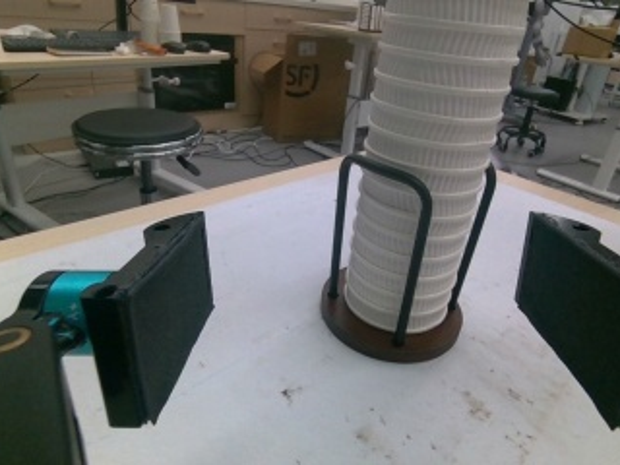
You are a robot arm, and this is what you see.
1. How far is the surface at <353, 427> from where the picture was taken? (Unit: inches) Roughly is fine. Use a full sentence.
The camera is separated from the surface at <353, 427> by 9in.
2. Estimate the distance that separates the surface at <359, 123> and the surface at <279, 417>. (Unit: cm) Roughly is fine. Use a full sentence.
The vector from the surface at <359, 123> to the surface at <279, 417> has a length of 226cm.
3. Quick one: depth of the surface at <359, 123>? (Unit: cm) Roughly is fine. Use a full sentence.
From the viewpoint of this photo, the surface at <359, 123> is 236cm away.
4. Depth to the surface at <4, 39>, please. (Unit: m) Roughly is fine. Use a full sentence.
The z-distance from the camera to the surface at <4, 39> is 1.25m.
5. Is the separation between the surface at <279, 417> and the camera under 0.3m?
Yes
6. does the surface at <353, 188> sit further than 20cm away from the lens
Yes
